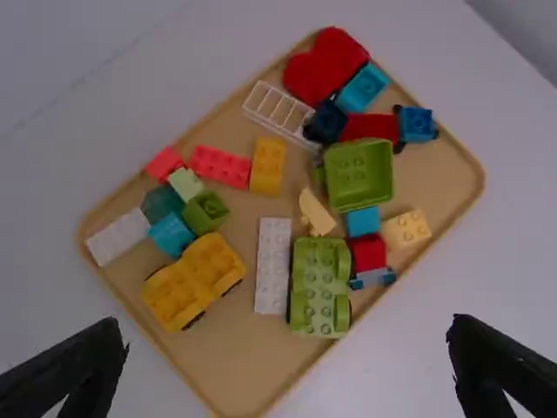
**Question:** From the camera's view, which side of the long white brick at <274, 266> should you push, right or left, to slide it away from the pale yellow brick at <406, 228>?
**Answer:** right

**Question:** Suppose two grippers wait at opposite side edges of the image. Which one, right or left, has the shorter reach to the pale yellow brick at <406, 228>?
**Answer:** right

